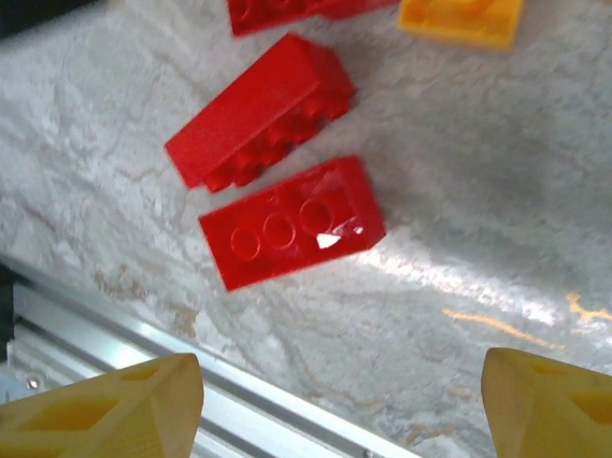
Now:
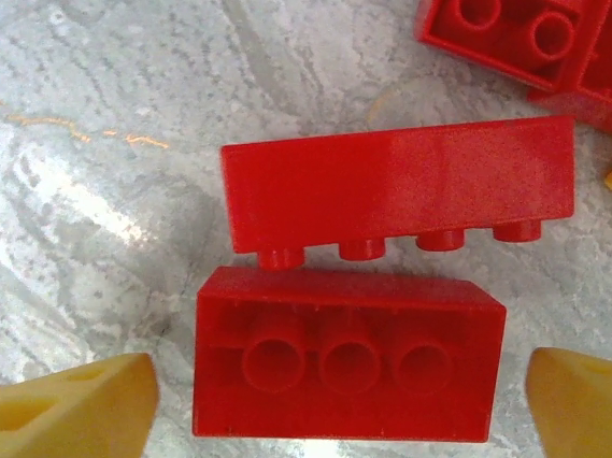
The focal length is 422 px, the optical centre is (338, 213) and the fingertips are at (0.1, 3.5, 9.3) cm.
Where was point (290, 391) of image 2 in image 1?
[260, 255]
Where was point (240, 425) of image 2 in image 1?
[244, 280]
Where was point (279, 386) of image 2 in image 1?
[253, 254]
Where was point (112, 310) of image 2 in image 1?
[204, 254]
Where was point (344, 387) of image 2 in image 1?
[279, 242]
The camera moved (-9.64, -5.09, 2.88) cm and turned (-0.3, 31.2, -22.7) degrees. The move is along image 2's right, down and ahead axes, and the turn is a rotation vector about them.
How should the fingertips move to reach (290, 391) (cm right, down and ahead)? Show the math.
Same point in image 1: (260, 255)
Lens distortion: small
With the camera's turn undone = (260, 255) rotated by (0.3, -31.2, 22.7) degrees = (-45, 166)
Disparity in x = -45 − 290 = -335 px
Pixels from centre = -45 − 338 = -383 px
Depth = (focal length × move right − pixels from centre × move ahead) / disparity = (422 × (-9.64) − (-383) × 2.88) / (-335) = (-4068.08 − (-1103.04)) / (-335) = -2965.04 / (-335) = 8.9 cm
Right of the camera = (x − centre x) × depth / focal length = (290 − 338) × 8.9 / 422 = -1.0 cm
Down from the camera = (y − centre y) × depth / focal length = (391 − 213) × 8.9 / 422 = 3.8 cm
Offset = (right, down, depth) − fingertips = (-1.0, 3.8, 8.9) − (0.1, 3.5, 9.3) = (-1.1, 0.3, -0.4) cm
Between the fingers? yes
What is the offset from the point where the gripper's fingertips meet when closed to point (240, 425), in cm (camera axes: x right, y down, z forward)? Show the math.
Same point in image 1: (244, 280)
Lens distortion: small
With the camera's turn undone = (244, 280) rotated by (0.3, -31.2, 22.7) degrees = (-88, 188)
Disparity in x = -88 − 240 = -328 px
Pixels from centre = -88 − 338 = -426 px
Depth = (focal length × move right − pixels from centre × move ahead) / disparity = (422 × (-9.64) − (-426) × 2.88) / (-328) = (-4068.08 − (-1226.88)) / (-328) = -2841.2 / (-328) = 8.7 cm
Right of the camera = (x − centre x) × depth / focal length = (240 − 338) × 8.7 / 422 = -2.0 cm
Down from the camera = (y − centre y) × depth / focal length = (425 − 213) × 8.7 / 422 = 4.4 cm
Offset = (right, down, depth) − fingertips = (-2.0, 4.4, 8.7) − (0.1, 3.5, 9.3) = (-2.1, 0.9, -0.6) cm
Between the fingers? maybe
